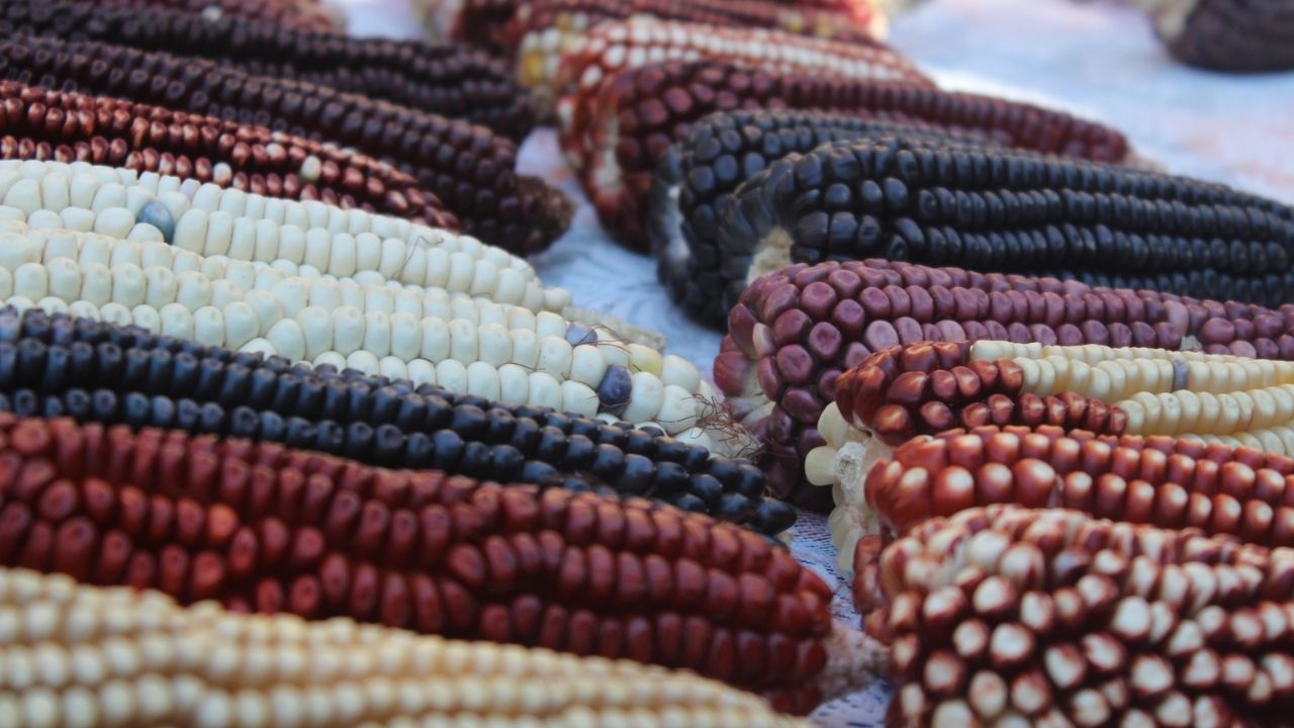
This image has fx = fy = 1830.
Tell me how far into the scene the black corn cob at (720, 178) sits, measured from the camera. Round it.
approx. 47 centimeters

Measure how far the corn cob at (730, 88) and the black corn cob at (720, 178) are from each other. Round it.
approx. 5 centimeters

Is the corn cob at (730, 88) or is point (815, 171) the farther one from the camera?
the corn cob at (730, 88)

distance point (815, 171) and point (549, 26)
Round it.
approx. 16 centimeters

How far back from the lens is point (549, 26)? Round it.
approx. 56 centimeters

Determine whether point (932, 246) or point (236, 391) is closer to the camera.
point (236, 391)

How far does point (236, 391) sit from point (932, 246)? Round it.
approx. 18 centimeters

